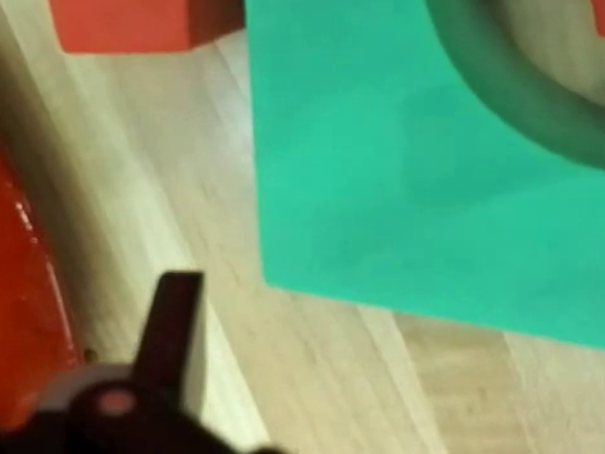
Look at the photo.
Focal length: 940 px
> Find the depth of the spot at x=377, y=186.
0.184 metres
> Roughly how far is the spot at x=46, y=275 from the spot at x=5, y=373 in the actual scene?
0.068 metres
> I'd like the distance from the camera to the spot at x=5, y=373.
0.309 metres
